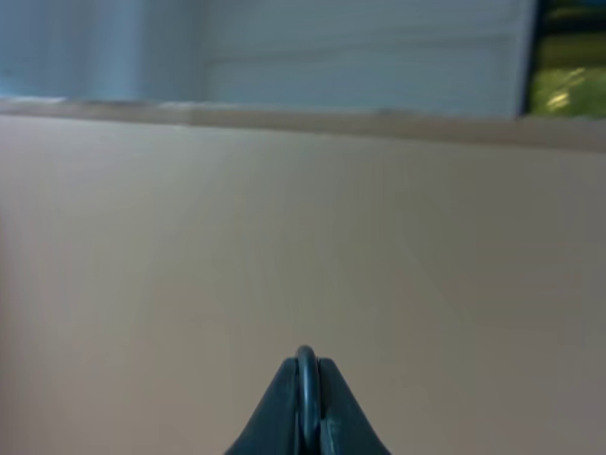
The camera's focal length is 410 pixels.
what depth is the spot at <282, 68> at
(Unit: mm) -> approximately 1977 mm
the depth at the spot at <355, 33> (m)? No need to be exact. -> approximately 1.85 m
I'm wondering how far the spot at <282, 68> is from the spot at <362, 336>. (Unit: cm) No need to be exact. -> approximately 182 cm
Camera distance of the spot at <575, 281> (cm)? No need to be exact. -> approximately 32 cm
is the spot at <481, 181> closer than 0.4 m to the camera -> yes
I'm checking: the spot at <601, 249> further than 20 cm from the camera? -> yes
